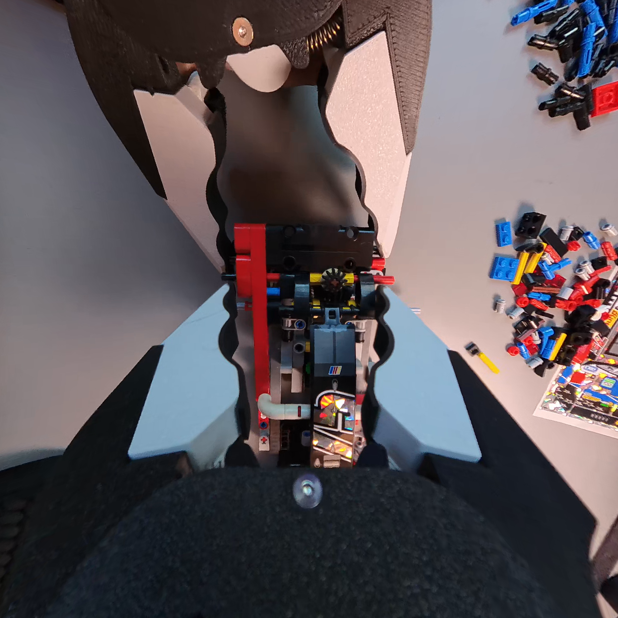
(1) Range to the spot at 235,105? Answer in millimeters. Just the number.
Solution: 158
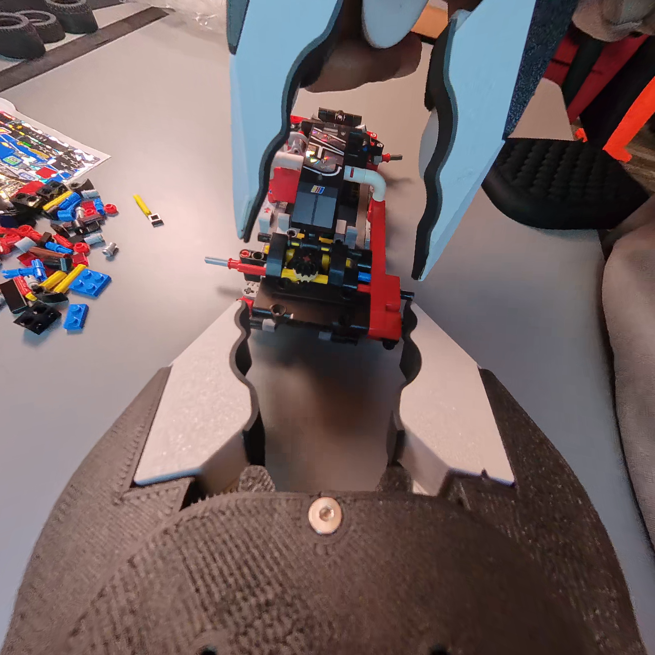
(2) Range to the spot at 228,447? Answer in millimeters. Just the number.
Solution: 66
